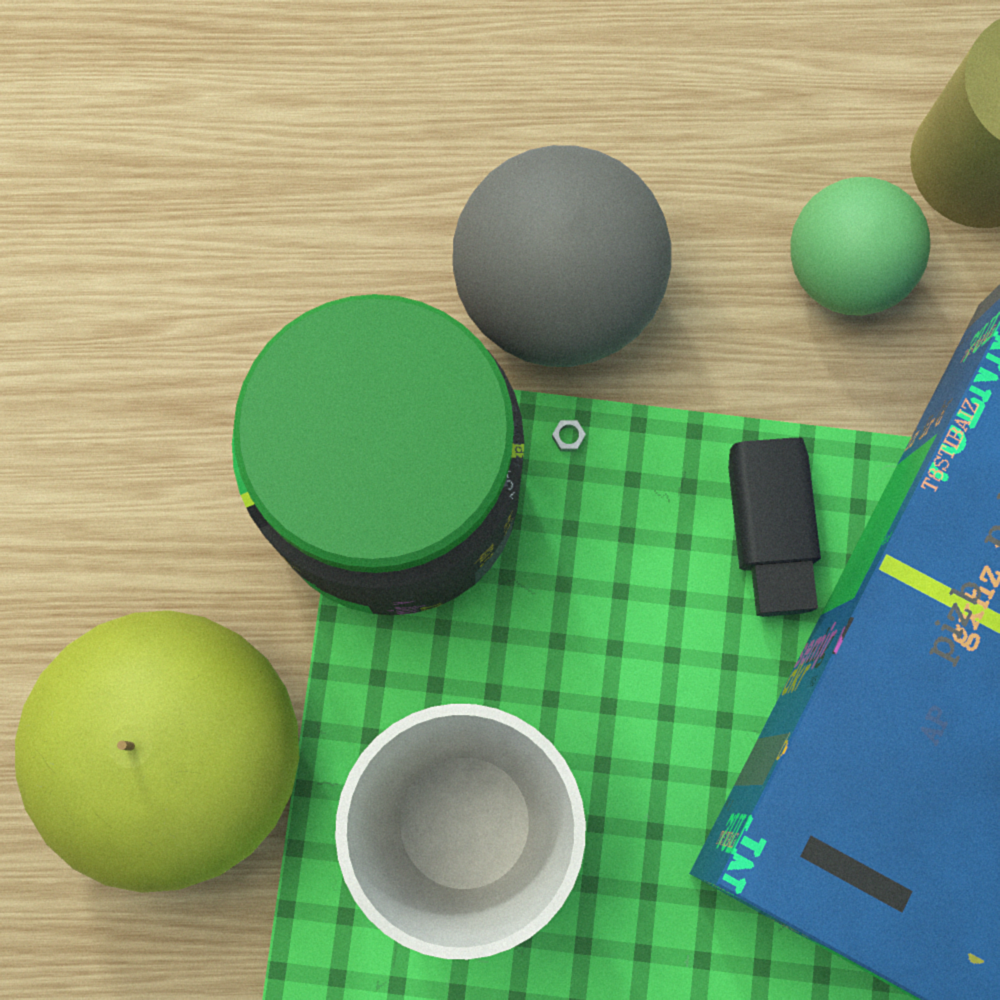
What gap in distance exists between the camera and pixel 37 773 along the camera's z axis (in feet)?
1.413

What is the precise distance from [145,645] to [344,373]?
0.098m

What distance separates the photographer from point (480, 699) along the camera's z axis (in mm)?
501

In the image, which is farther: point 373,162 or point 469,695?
point 373,162

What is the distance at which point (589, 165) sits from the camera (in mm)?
470

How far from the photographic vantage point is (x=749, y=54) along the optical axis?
0.546 metres

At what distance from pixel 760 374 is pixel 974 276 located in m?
0.084

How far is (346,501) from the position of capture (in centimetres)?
41.5

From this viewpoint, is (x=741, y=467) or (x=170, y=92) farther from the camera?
(x=170, y=92)

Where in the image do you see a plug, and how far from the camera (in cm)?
(775,523), 49.6 cm

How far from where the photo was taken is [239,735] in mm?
433

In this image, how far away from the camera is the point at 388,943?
1.595 feet

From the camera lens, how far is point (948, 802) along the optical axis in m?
0.438

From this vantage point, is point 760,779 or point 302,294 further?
point 302,294

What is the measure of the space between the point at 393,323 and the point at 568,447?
0.349 ft

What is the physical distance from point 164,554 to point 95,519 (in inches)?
1.04

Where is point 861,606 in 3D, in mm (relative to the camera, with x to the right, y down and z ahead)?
(106, 31, 448)

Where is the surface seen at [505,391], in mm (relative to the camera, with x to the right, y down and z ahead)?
(2, -30, 422)
